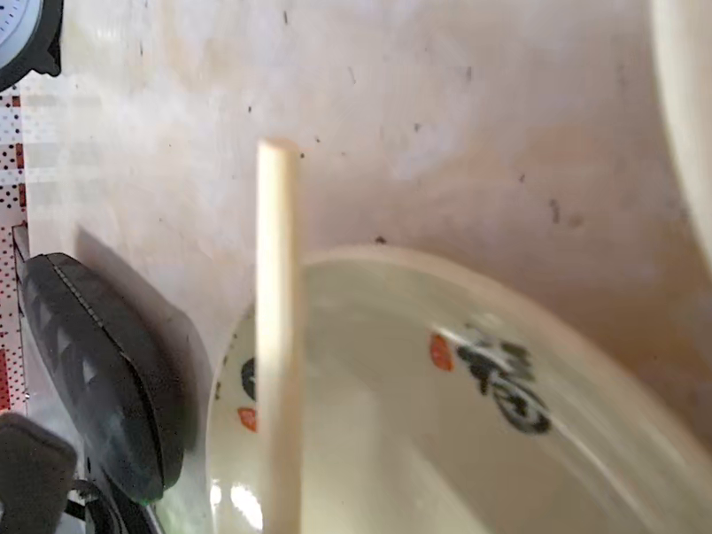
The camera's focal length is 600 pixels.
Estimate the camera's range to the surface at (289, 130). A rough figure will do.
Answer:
~14 centimeters.
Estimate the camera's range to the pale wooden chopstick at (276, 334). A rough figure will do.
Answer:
~7 centimeters.
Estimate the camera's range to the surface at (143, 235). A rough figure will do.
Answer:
~23 centimeters.
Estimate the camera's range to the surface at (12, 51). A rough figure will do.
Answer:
~26 centimeters.
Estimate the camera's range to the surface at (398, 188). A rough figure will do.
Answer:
~12 centimeters.
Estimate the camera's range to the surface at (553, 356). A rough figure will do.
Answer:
~8 centimeters.
